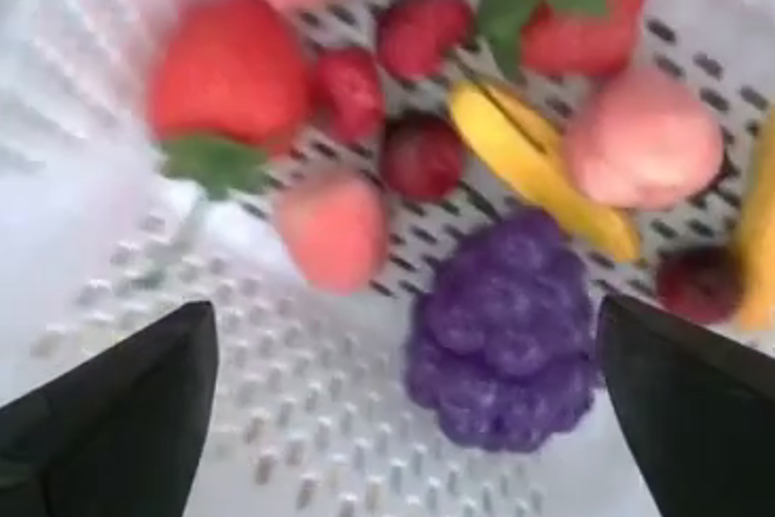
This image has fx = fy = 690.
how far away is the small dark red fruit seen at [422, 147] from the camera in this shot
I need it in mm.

170 mm

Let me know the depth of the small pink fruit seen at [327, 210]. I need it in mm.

174 mm

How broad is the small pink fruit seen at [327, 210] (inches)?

1.1 in

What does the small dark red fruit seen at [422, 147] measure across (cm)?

2.0 cm

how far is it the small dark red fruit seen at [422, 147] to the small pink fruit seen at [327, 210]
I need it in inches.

1.1 in

